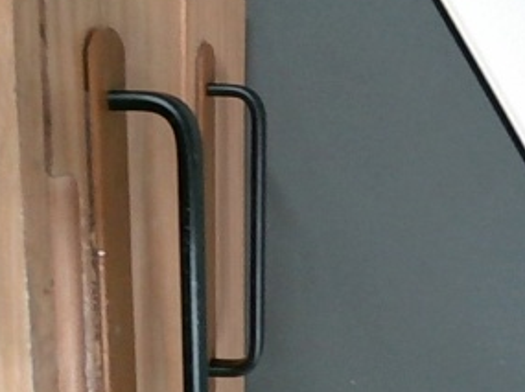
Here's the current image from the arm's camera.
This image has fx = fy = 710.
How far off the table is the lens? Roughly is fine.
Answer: 518 millimeters
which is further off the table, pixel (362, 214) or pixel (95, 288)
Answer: pixel (95, 288)
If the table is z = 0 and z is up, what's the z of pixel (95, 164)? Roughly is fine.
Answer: 287 millimeters
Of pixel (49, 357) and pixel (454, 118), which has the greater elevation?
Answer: pixel (49, 357)
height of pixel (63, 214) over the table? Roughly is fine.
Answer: 309 millimeters
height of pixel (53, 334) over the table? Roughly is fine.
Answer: 319 millimeters
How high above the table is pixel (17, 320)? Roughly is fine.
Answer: 332 millimeters
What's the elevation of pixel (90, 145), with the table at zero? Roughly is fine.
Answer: 287 millimeters
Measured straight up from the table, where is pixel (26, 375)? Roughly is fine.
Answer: 334 millimeters
